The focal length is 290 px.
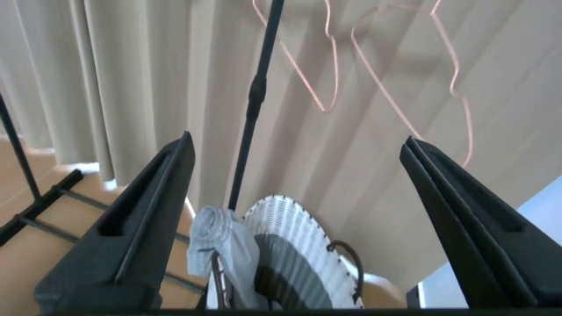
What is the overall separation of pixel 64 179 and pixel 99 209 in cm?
19.2

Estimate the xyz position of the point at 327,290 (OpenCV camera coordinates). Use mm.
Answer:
(122, 328, 709)

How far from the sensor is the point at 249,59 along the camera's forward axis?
0.748 meters

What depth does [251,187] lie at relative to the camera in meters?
1.082

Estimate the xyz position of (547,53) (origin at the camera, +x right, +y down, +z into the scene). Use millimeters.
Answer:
(622, -245, 654)

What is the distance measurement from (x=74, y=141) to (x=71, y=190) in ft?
0.700

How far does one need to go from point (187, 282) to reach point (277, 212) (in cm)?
41.9

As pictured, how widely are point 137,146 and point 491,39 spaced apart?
1.116 meters

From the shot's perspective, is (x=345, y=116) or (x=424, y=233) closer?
(x=345, y=116)

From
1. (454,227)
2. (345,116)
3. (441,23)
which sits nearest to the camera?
(454,227)

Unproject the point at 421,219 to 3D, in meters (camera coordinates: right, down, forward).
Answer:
(0.540, 0.229, 1.074)

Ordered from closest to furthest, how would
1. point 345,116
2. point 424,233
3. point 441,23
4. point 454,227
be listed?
point 454,227 → point 441,23 → point 345,116 → point 424,233

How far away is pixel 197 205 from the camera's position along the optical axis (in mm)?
1229

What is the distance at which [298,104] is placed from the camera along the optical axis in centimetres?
81.8

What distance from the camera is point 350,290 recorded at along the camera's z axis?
62.1 cm

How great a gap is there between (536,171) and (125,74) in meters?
1.179

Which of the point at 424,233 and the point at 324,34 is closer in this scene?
the point at 324,34

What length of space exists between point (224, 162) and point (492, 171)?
0.851 meters

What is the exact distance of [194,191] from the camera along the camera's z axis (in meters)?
1.188

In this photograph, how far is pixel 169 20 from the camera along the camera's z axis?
27.75 inches

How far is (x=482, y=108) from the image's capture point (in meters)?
0.763

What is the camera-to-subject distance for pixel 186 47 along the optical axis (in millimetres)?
773

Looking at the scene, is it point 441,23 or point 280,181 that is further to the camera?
point 280,181
